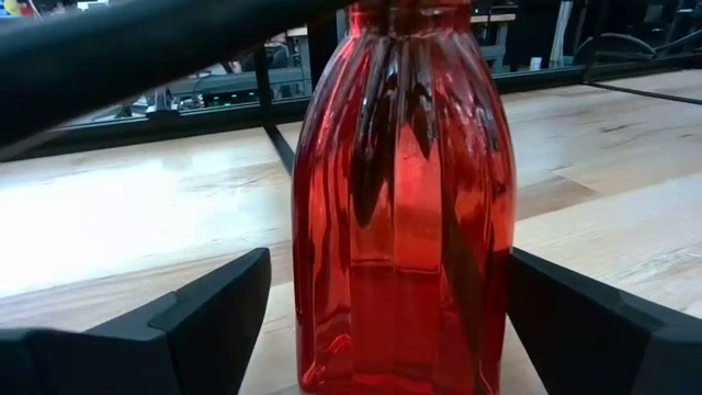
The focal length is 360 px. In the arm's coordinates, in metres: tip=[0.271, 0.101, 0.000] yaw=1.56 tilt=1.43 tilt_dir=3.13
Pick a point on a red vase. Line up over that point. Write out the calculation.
Red vase: at (403, 179)
Going straight down, the gripper lands at: (382, 317)
Offset right in the picture ≈ 0.000 m
Offset up in the picture ≈ -0.020 m, after correcting for the viewing angle (in raw pixels, the point is above the landing spot)
Picture right, in the arm's axes = (cos(yaw), sin(yaw)) = (cos(1.56), sin(1.56)) = (0.011, 1.000)
Picture up, in the arm's axes = (-sin(yaw), cos(yaw)) = (-1.000, 0.011)
Move = offset right · picture right + offset up · picture up = 0.000 · (0.011, 1.000) + (-0.020) · (-1.000, 0.011) = (0.020, 0.000) m
Target = tip + move = (0.271, 0.101) + (0.020, 0.000) = (0.291, 0.101) m
Length of the move = √(0.020² + 0.000²) = 0.02000 m
Lined up before the move (within 0.02 m)? 0.02000 ≥ 0.02, so no
